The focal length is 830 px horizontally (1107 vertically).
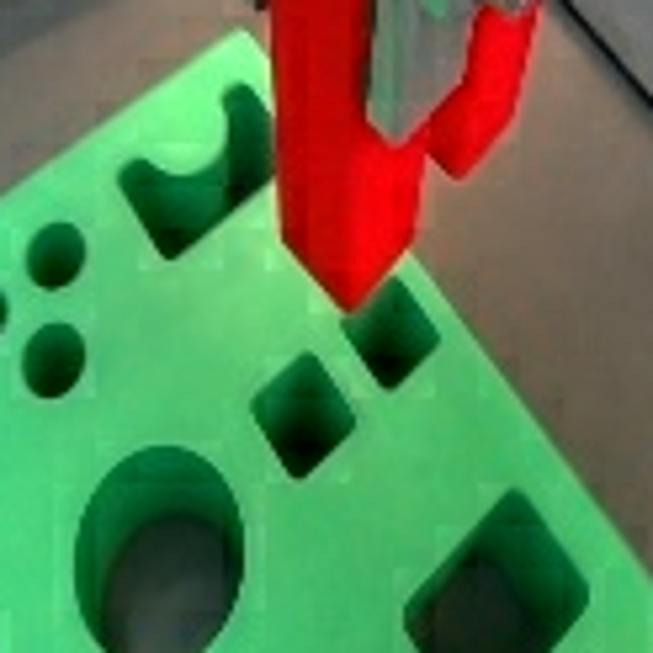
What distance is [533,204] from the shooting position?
0.379m

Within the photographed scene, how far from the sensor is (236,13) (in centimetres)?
41.1

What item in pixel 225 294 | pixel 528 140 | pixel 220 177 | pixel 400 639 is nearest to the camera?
pixel 400 639

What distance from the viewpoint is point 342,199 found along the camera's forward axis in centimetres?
16.8

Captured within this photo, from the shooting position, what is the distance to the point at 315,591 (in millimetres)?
263

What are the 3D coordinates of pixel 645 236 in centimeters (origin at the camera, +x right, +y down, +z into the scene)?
(14.2, -3.1, 37.6)

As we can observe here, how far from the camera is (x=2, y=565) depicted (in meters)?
0.259

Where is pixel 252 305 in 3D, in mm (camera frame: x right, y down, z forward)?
(-26, -6, 295)

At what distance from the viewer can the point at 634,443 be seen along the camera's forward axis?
13.39 inches

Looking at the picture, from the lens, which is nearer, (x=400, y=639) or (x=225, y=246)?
(x=400, y=639)

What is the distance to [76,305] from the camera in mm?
291

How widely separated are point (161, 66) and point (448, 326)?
183 mm

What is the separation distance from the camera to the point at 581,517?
0.277 m

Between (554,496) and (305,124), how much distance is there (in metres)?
0.158

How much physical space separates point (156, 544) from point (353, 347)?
0.090 m

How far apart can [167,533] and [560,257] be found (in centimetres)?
18.9

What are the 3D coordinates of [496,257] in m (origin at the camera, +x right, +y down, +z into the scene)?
(0.074, -0.023, 0.368)

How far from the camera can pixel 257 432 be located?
279 millimetres

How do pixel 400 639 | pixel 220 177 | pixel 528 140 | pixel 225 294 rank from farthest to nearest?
pixel 528 140 → pixel 220 177 → pixel 225 294 → pixel 400 639

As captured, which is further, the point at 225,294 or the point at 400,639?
the point at 225,294

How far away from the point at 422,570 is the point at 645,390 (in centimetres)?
13.4

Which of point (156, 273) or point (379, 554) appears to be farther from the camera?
point (156, 273)

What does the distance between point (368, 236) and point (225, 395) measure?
117 mm
